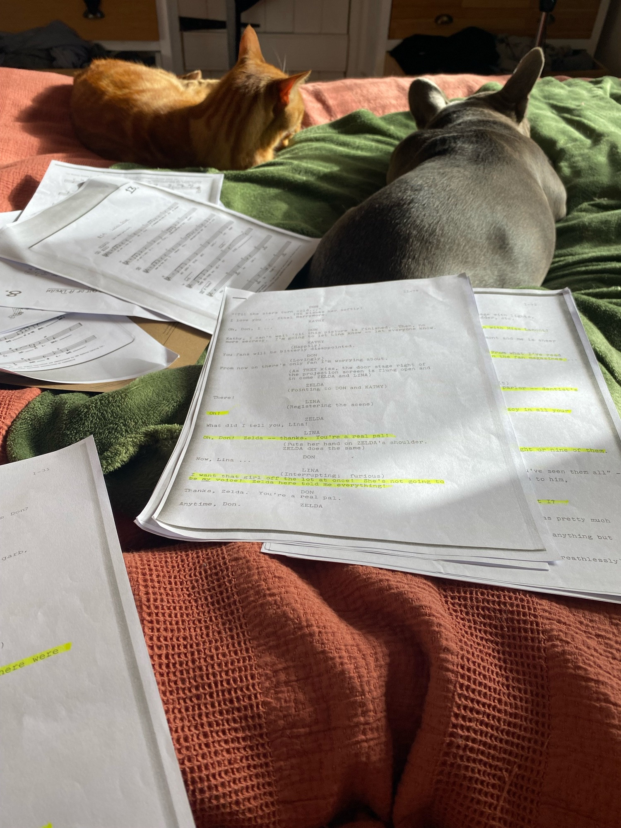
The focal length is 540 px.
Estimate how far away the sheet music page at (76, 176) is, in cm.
92.1
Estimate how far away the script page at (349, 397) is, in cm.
44.8
